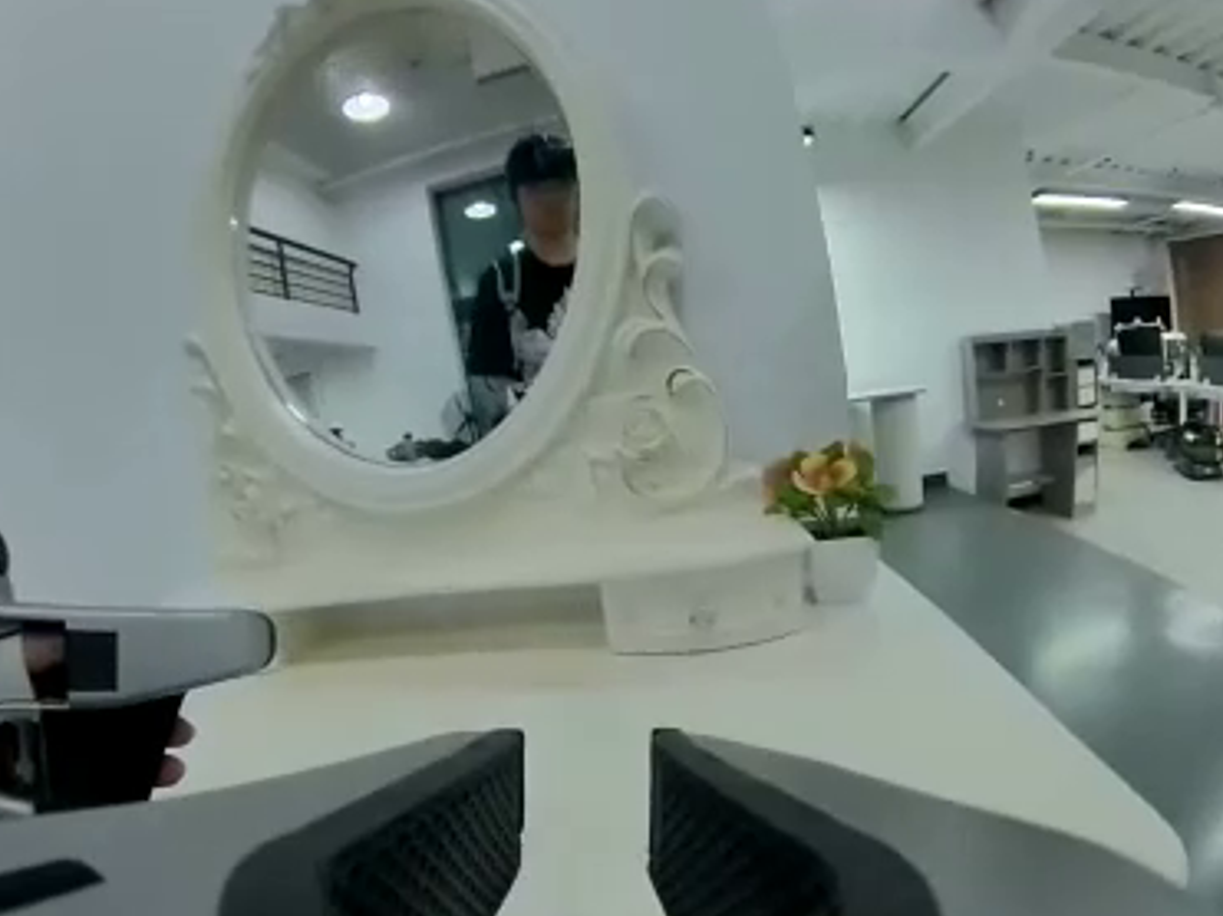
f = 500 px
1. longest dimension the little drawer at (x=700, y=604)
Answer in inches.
6.8 in
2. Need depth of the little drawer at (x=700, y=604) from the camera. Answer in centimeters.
39.0 cm
